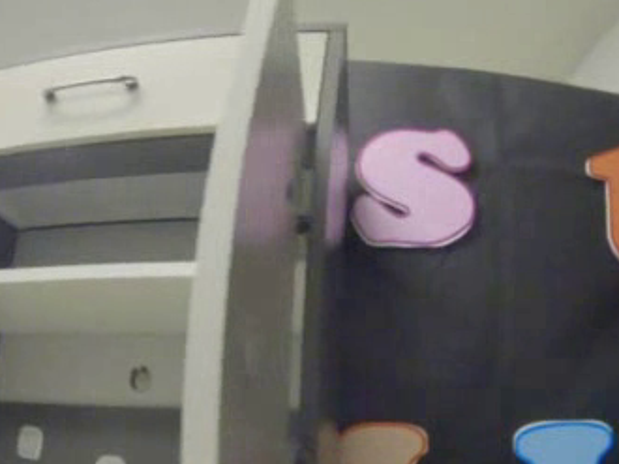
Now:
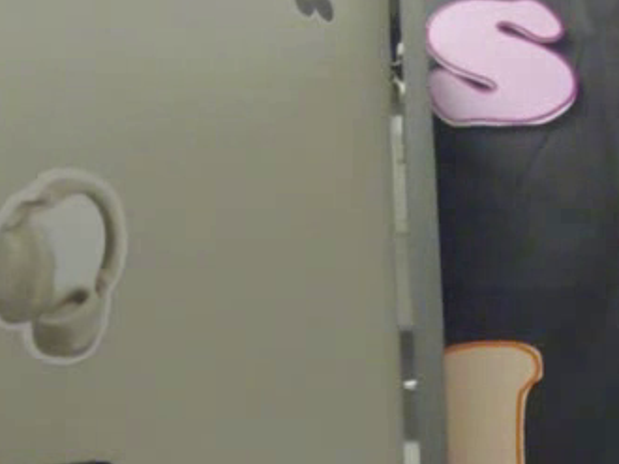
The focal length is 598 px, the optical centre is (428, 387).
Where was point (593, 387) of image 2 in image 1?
[471, 462]
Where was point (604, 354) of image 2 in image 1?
[481, 435]
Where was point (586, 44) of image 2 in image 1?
[489, 172]
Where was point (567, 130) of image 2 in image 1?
[464, 250]
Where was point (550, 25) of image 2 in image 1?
[461, 155]
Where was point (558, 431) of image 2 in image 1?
out of view
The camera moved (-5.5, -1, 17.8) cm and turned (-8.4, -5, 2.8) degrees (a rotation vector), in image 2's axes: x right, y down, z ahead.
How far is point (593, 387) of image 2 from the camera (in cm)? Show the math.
Match in image 1: (471, 462)
Lens distortion: too large to triangulate
Depth ≈ 68.7 cm
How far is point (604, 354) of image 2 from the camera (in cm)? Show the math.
Match in image 1: (481, 435)
Lens distortion: too large to triangulate
Depth ≈ 68.6 cm
